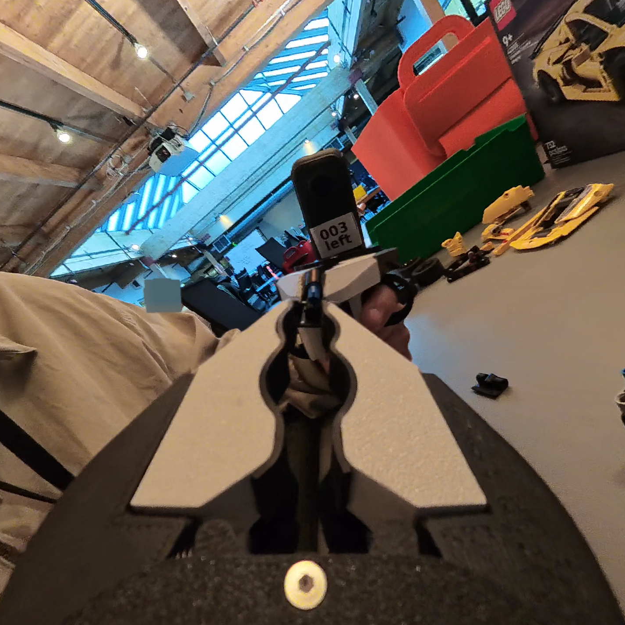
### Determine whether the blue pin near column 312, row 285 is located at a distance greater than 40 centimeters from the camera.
Nope

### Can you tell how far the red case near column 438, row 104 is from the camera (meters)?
Approx. 0.760 meters

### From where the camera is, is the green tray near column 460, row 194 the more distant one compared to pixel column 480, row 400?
Yep

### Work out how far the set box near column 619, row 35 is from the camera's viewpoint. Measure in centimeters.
Approx. 40.5 centimeters

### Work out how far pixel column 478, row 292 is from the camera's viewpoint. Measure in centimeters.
Approx. 40.3 centimeters

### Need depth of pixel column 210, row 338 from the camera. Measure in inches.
Approx. 19.2 inches

